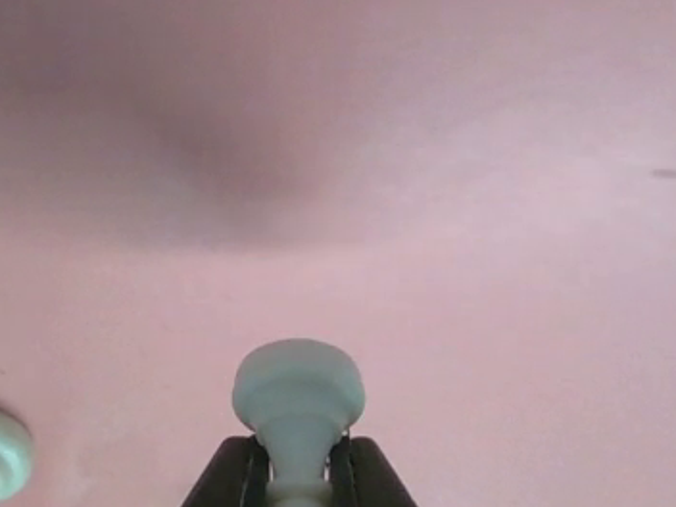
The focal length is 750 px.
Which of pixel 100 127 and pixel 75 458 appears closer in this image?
pixel 100 127

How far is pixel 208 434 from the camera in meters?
0.139

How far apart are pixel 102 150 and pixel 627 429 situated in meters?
0.109

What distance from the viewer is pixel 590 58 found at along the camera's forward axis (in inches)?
4.07

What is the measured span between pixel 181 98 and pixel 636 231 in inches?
2.88

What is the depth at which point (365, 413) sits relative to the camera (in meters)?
0.139

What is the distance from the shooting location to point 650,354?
0.136 m

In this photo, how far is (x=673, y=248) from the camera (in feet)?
0.404

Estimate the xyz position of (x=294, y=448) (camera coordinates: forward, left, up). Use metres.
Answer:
(0.088, 0.005, -0.023)

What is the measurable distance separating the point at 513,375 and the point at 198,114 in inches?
2.88

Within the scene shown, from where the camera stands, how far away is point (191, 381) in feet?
0.429

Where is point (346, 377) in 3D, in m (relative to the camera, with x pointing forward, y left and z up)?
(0.098, -0.001, -0.016)

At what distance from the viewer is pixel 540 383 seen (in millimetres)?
138

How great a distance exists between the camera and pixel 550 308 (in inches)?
5.05

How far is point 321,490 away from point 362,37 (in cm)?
5.7

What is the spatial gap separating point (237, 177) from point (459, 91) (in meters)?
0.034

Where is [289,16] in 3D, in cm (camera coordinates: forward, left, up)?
(9.6, 0.6, 3.1)

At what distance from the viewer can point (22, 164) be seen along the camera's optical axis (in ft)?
0.343

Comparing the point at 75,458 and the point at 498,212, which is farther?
the point at 75,458

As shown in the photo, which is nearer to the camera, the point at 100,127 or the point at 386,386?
the point at 100,127
